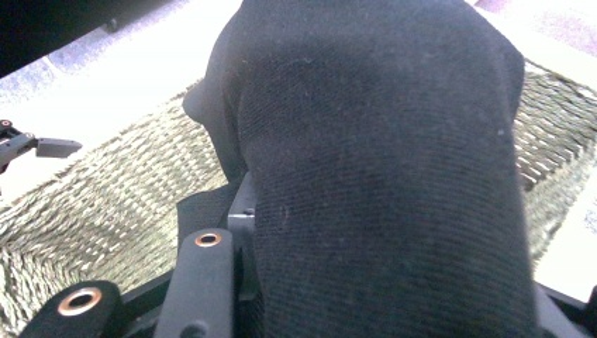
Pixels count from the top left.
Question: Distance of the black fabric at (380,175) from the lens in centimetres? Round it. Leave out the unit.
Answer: 6

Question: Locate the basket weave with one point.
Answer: (106,211)

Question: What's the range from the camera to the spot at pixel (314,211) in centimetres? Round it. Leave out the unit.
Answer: 6

